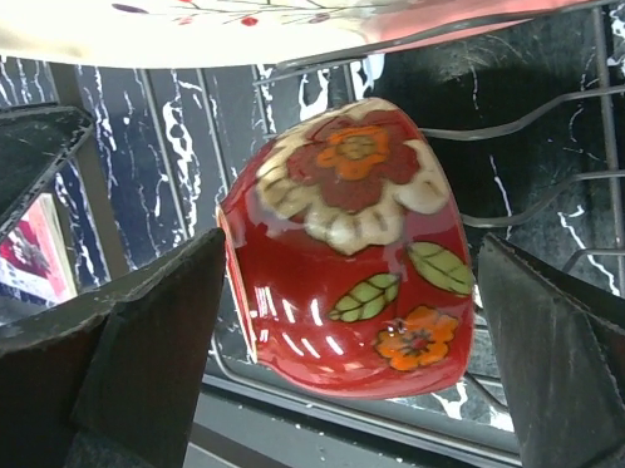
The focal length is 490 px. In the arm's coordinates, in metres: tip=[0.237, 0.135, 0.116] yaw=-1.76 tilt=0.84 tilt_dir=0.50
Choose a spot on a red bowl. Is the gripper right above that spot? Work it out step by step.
Red bowl: at (349, 261)
Spot straight below the gripper: (346, 243)
Offset right in the image ~ 0.004 m
Offset up in the image ~ -0.002 m
Image right, in the arm's axes = (cos(yaw), sin(yaw)) = (cos(-1.76), sin(-1.76)) = (-0.188, -0.982)
Image up, in the arm's axes = (-sin(yaw), cos(yaw)) = (0.982, -0.188)
Move = offset right * image right + offset up * image up = 0.004 * (-0.188, -0.982) + (-0.002) * (0.982, -0.188) = (-0.003, -0.004) m
Goal = tip + move = (0.237, 0.135) + (-0.003, -0.004) = (0.234, 0.131) m
Distance to move = sqrt((-0.003)**2 + (-0.004)**2) = 0.005 m
Lined up (within 0.02 m)? 0.005 < 0.02, so yes
